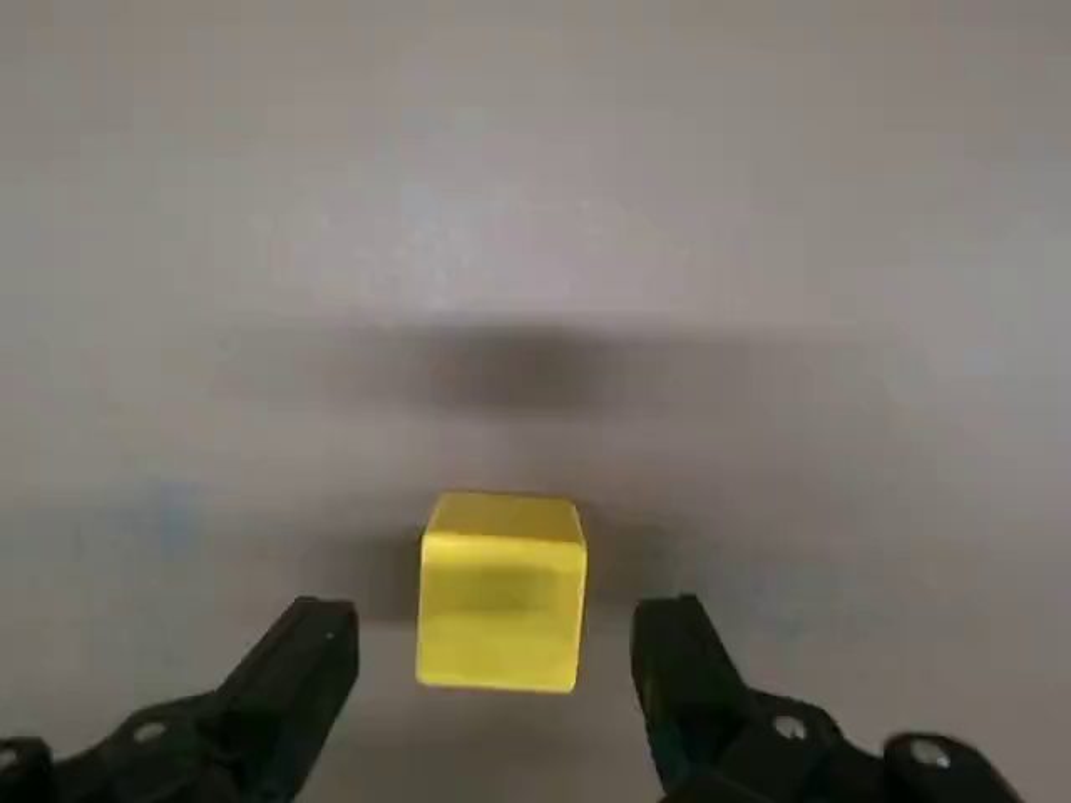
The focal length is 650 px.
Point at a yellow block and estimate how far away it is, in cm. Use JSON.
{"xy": [504, 559], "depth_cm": 19.1}
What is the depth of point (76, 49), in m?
0.212
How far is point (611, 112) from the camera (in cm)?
22.1
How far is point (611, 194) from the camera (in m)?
0.225
